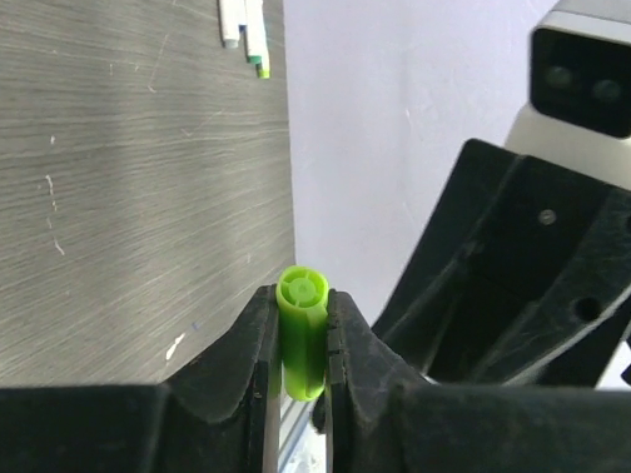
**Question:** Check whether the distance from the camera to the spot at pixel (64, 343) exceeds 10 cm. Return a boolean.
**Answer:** true

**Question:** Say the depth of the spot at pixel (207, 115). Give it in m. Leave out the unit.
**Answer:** 0.404

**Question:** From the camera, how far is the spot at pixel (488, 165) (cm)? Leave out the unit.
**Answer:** 20.4

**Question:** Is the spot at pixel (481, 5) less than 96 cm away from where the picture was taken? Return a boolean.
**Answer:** true

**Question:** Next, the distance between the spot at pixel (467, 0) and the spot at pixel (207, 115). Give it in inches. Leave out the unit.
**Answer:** 12.9

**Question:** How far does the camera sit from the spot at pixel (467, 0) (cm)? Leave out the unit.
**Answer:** 56.3

